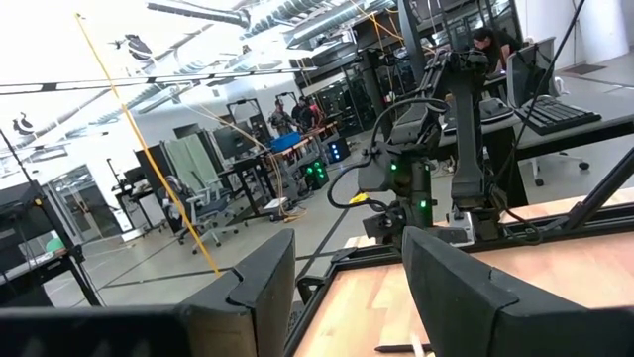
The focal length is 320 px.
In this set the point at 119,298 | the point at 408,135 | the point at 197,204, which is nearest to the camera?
the point at 408,135

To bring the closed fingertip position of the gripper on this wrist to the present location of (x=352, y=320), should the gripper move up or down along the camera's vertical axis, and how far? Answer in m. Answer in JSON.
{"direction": "down", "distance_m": 0.252}

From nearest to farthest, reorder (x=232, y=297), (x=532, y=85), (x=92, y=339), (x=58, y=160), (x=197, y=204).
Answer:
(x=92, y=339)
(x=232, y=297)
(x=532, y=85)
(x=197, y=204)
(x=58, y=160)

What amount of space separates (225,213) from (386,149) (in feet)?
16.513

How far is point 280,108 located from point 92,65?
2785 mm

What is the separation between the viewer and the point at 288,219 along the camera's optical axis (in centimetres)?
439.3

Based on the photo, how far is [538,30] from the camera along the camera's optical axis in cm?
468.3

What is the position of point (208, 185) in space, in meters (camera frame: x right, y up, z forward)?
(-1.788, -0.070, 5.157)

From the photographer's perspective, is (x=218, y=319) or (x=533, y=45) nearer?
(x=218, y=319)

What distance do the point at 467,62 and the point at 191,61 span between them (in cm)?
540.0

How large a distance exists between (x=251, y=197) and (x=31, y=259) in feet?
9.572

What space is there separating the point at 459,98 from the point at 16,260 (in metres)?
2.674

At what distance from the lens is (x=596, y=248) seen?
1.854 feet

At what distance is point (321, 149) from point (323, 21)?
2135mm

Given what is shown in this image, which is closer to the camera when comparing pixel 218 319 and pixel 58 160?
pixel 218 319

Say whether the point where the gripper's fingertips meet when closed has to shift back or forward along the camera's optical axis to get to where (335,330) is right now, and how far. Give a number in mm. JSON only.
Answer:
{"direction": "forward", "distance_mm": 502}

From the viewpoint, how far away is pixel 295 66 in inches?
226.15

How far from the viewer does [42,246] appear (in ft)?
6.858

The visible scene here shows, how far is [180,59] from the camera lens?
16.635 feet

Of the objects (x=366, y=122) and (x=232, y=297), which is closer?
(x=232, y=297)

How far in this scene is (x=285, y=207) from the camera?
469.5 centimetres

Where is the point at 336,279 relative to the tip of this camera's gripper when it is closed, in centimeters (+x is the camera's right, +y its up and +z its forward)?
(3.1, -22.2, 68.4)

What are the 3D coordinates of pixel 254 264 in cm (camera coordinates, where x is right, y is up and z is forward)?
(-1.6, -2.0, 7.6)

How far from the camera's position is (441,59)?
60.3 centimetres

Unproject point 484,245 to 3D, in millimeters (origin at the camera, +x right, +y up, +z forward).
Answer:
(351, -135, 677)

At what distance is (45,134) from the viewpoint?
503.1cm

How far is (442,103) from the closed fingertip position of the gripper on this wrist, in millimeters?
500
